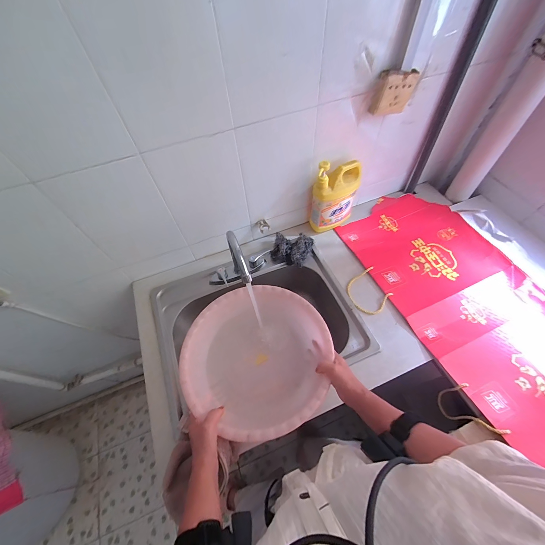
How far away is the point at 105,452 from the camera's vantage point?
47.12 inches

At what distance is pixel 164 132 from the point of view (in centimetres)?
51.0

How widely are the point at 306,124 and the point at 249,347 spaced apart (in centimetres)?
57.3

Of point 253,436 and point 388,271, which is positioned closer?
point 253,436

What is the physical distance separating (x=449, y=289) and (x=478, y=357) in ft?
0.669

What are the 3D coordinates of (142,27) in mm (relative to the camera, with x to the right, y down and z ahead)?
(-201, -379, 393)

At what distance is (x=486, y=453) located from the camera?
33.0 centimetres

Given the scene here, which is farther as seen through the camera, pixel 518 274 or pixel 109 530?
pixel 109 530

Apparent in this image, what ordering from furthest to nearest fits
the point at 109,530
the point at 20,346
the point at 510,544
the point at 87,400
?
the point at 87,400, the point at 109,530, the point at 20,346, the point at 510,544

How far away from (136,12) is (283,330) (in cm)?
64.2

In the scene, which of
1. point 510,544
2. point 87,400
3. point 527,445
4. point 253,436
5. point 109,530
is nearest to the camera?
point 510,544

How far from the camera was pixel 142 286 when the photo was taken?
772 millimetres

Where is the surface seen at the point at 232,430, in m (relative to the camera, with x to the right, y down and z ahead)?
(-0.075, 0.299, 0.481)

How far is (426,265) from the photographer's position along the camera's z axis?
31.19 inches

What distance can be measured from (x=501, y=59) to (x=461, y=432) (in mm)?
995

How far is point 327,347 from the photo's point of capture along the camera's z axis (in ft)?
1.851

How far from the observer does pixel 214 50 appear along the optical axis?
438 mm

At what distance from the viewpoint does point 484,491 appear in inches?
7.51

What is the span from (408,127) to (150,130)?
2.353 feet

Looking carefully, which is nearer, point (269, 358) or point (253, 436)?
point (253, 436)

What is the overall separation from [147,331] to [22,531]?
3.980ft

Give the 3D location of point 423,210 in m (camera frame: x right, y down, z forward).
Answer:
(0.537, -0.219, 0.902)

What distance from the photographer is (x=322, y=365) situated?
527 mm
